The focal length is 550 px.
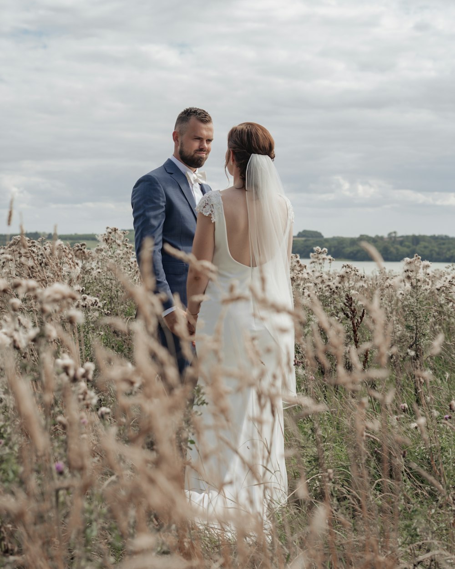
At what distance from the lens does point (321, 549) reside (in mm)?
2365

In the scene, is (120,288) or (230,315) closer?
(230,315)

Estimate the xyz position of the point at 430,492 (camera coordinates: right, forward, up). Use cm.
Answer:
(130, 350, -133)

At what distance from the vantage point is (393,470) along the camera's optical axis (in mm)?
3525

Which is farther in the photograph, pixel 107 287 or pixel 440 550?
pixel 107 287

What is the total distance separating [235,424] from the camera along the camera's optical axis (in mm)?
3699

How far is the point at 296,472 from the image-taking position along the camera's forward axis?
12.8ft

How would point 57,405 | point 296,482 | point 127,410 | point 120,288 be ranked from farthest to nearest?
point 120,288
point 296,482
point 57,405
point 127,410

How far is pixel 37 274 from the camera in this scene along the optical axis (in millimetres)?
4473

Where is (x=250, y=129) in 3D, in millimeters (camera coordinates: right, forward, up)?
(164, 3908, 1102)

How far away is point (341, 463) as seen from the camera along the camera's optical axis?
352 cm

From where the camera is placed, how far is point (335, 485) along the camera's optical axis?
8.43 ft

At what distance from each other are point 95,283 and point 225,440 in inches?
246

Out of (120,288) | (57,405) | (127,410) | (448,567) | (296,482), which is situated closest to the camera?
(127,410)

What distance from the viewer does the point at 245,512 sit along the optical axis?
6.60 feet

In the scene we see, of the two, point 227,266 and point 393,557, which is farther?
point 227,266

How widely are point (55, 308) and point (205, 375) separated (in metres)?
1.97

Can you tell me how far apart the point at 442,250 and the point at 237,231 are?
11.4 metres

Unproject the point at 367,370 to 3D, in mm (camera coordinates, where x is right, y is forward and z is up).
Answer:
(1206, 4723, -743)

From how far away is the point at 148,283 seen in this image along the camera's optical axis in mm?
1445

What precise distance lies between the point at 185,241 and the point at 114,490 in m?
3.21

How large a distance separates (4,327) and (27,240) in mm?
3999

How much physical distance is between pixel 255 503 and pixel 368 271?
19.0ft
